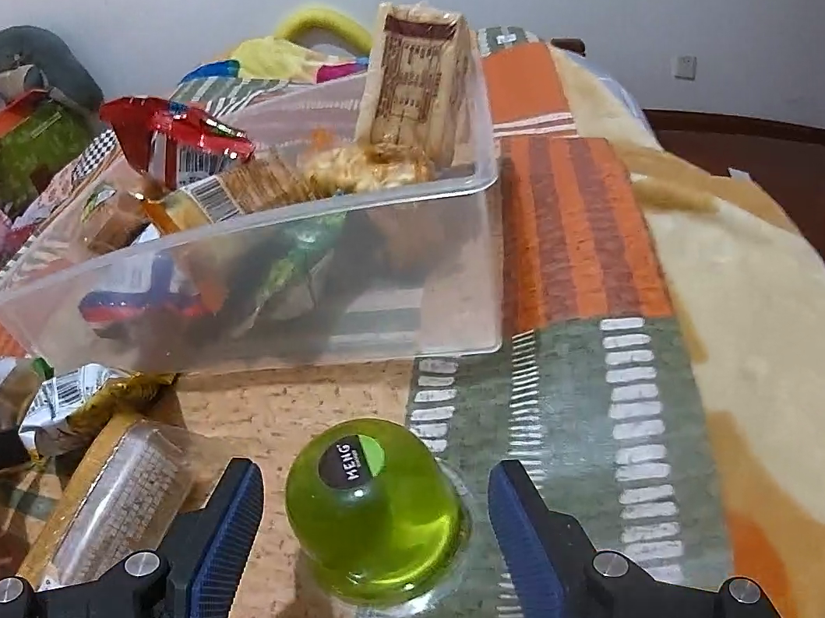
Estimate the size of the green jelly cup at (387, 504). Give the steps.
Physical size ≈ 4.1 cm
Endpoints: (304, 549), (446, 473)
Apparent size = √((446 − 304)² + (549 − 473)²) = 161 px
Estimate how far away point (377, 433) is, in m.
0.121
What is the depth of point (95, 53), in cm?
129.8
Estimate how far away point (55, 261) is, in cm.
23.3
